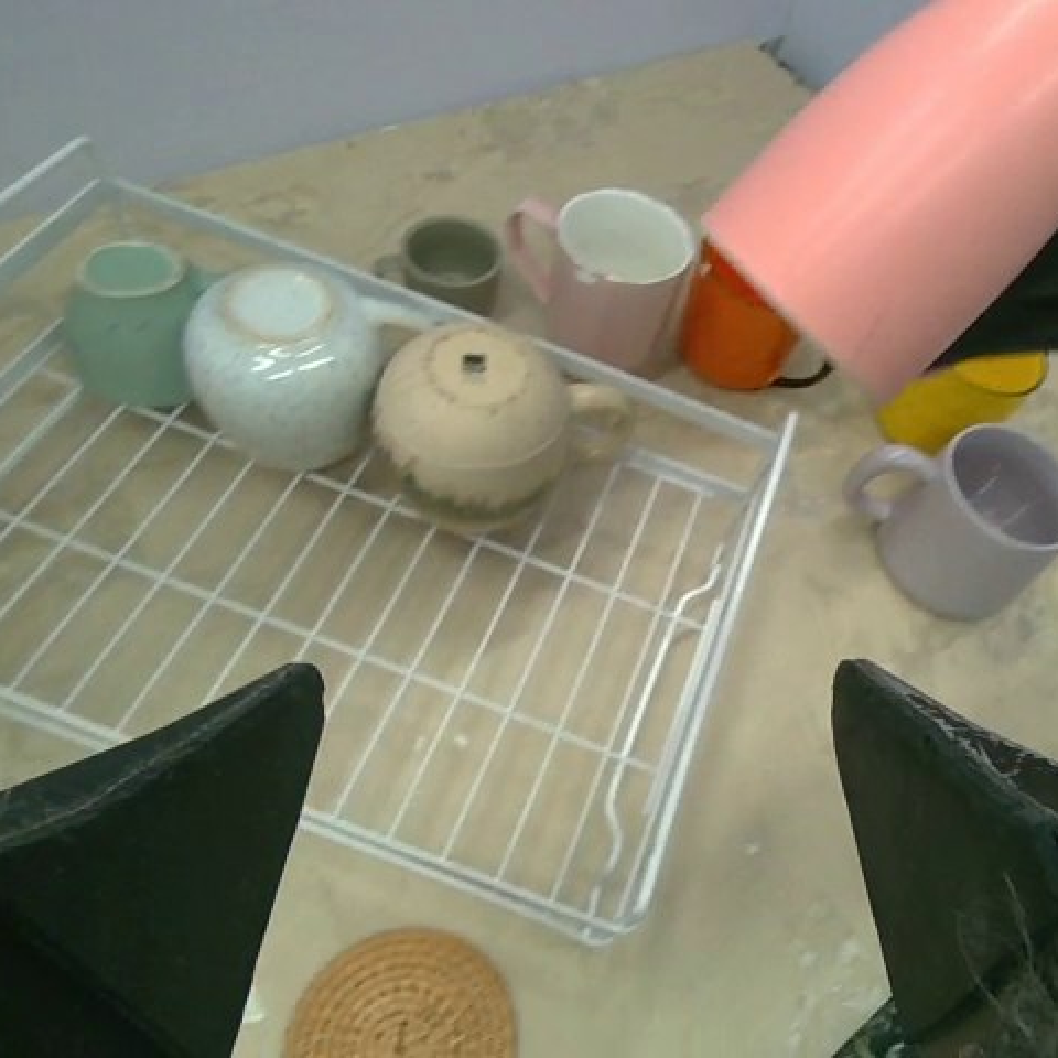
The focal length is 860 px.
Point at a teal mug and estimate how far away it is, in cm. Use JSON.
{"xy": [135, 292], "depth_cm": 43.3}
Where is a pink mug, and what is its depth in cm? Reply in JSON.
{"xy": [609, 287], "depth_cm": 49.9}
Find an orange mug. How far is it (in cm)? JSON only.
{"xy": [737, 342], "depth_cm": 57.8}
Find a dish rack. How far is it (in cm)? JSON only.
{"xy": [111, 571], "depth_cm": 46.0}
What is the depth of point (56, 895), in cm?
7.8
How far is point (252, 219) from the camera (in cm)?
61.6
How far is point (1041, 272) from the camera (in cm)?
28.2
